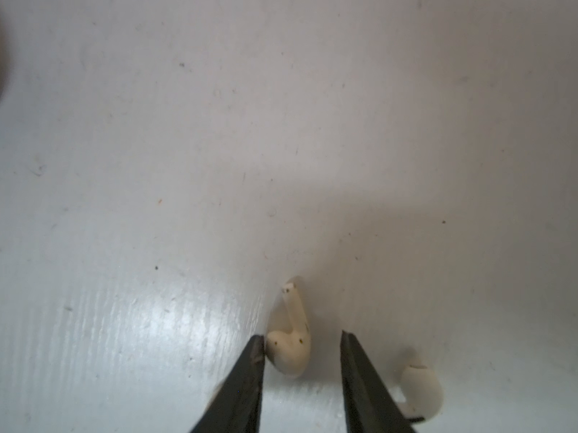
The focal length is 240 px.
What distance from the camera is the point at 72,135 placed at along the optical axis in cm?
9.8

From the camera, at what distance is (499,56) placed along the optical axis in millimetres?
96

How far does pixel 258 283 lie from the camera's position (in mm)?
102

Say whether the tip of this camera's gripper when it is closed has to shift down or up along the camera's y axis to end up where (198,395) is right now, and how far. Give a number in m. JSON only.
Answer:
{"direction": "down", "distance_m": 0.021}

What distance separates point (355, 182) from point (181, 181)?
0.070 meters

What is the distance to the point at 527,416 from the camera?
0.103m

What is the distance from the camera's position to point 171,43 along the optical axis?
0.096 m

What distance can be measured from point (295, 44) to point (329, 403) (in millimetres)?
140

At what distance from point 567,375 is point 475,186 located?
0.088m

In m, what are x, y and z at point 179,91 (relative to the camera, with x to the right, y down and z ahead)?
(-0.043, -0.046, 0.096)

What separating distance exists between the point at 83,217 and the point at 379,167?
0.120m

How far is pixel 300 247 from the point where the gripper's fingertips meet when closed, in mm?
37

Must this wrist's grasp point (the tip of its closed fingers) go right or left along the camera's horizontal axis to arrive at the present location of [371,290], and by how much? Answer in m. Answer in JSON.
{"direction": "right", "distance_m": 0.030}

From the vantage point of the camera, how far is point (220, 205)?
3.90 inches

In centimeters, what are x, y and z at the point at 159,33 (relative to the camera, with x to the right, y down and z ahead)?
(-5.0, -6.7, 9.5)

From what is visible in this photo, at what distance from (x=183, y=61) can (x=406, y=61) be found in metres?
0.089

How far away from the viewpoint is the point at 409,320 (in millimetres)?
102

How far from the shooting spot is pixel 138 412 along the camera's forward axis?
0.105 m

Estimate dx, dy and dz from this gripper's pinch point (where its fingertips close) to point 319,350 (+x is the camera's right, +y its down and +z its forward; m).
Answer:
(0.008, 0.004, 0.008)

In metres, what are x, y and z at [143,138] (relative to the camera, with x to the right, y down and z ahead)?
(-0.057, -0.029, 0.097)

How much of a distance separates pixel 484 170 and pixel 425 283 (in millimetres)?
51

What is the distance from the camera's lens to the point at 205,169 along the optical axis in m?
0.098
